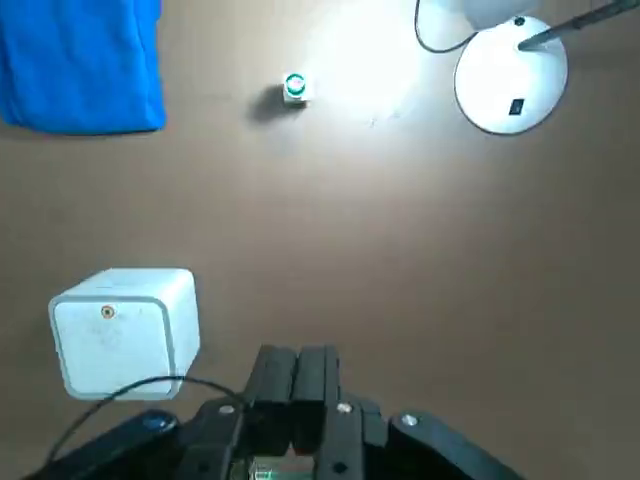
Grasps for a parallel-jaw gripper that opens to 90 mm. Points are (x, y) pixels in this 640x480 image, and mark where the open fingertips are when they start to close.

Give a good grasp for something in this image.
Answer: [[297, 67], [298, 109]]

